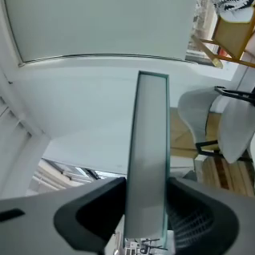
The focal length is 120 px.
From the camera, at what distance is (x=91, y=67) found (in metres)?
0.883

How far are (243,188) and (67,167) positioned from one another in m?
5.307

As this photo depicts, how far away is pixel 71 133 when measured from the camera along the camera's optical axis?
5.628 feet

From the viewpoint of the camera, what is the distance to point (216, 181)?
1067 millimetres

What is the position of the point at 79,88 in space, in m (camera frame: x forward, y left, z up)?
(1.067, 0.450, 0.355)

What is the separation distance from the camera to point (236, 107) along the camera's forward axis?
0.596m

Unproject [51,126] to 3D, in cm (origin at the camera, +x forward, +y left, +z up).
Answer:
(167.7, 112.8, 0.7)

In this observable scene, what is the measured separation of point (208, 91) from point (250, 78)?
0.452 m

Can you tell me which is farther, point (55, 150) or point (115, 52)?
point (55, 150)

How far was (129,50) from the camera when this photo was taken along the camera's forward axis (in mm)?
899

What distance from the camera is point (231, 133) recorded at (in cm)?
64.1

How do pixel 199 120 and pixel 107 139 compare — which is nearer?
pixel 199 120

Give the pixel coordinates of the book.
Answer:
(147, 147)

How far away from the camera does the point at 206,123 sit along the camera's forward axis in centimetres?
88.6

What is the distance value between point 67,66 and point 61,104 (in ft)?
1.657

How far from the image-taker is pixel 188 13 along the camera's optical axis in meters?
0.565

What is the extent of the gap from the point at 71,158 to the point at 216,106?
2.734 meters

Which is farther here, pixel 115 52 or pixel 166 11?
pixel 115 52
